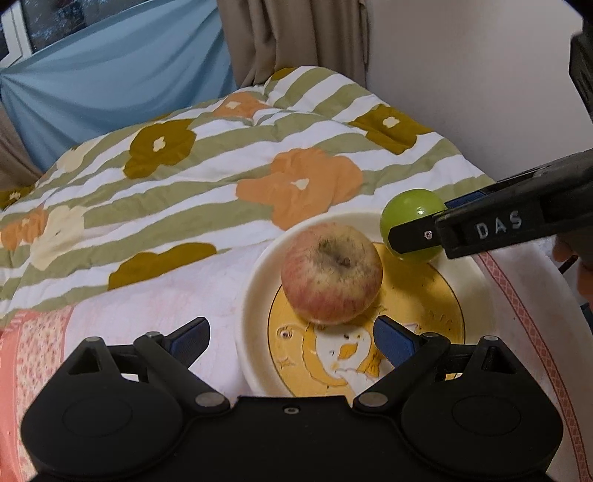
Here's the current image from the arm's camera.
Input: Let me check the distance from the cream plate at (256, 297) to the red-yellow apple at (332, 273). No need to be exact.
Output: 7cm
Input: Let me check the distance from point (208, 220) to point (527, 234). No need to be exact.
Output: 54cm
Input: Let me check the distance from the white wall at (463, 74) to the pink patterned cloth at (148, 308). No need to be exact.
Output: 103cm
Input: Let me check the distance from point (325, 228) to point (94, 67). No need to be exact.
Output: 138cm
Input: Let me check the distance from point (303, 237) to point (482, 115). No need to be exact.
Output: 88cm
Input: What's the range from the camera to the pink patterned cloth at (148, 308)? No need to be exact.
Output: 24cm
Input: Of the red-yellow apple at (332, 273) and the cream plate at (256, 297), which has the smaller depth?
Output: the red-yellow apple
